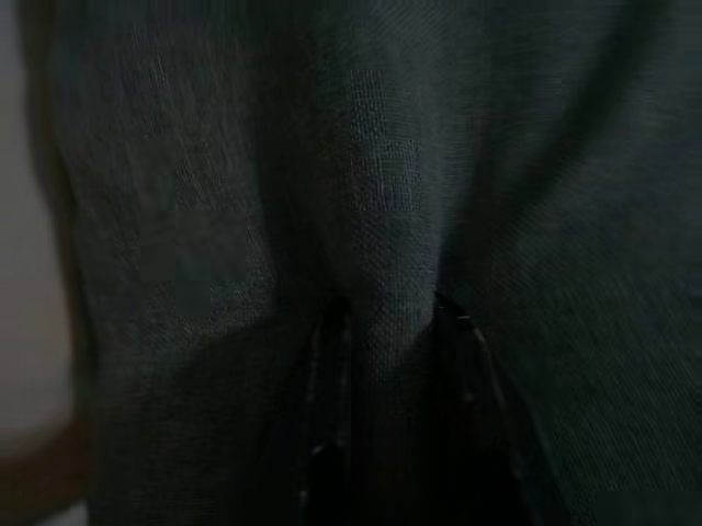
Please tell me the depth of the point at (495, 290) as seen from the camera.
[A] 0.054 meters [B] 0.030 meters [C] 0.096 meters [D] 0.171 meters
C
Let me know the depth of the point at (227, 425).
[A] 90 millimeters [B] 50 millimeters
A
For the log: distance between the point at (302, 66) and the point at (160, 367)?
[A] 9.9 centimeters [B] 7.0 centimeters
B
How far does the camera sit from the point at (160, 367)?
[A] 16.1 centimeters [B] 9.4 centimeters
B
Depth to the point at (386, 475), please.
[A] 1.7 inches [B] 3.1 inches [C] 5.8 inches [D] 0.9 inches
B
